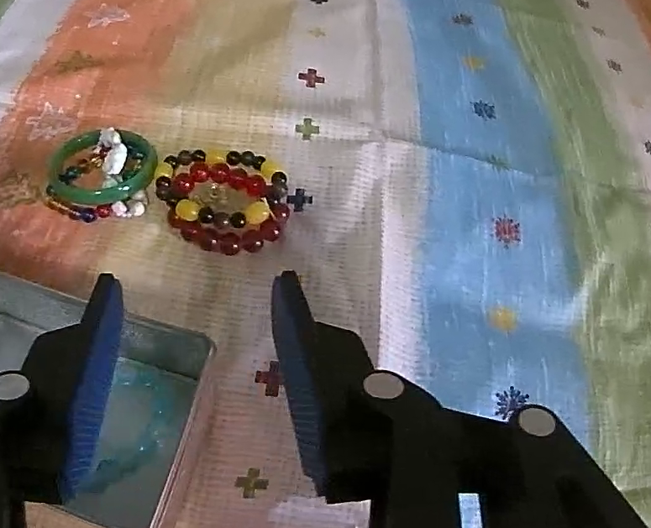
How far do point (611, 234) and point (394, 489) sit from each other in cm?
34.4

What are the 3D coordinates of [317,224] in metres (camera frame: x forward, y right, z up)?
(0.313, -0.005, 0.024)

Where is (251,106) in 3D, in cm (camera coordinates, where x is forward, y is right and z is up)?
(34.7, -5.0, 11.0)

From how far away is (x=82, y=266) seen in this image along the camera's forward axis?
0.279 metres

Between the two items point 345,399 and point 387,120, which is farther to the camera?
point 387,120

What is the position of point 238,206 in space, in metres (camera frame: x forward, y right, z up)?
(0.314, -0.053, 0.036)

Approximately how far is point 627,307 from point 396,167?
0.635 ft

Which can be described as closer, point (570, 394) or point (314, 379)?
point (314, 379)

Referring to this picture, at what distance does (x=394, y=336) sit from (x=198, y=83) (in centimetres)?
22.8

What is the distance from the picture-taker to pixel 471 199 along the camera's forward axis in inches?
13.15

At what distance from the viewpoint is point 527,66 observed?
0.424 metres

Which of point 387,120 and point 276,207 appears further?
point 387,120

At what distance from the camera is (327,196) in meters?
0.322

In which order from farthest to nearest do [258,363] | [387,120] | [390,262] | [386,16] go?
[386,16]
[387,120]
[390,262]
[258,363]

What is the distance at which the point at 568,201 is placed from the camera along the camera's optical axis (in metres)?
0.349

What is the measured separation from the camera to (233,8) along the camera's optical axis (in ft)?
1.337

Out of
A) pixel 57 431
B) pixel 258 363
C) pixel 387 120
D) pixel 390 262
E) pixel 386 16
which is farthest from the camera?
pixel 386 16

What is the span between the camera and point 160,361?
0.238 metres

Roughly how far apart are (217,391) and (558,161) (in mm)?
295

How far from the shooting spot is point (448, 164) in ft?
1.128

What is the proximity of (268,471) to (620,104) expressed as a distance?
43.5 centimetres

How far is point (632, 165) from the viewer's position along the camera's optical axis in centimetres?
38.3

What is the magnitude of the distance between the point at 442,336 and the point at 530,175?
0.481 feet
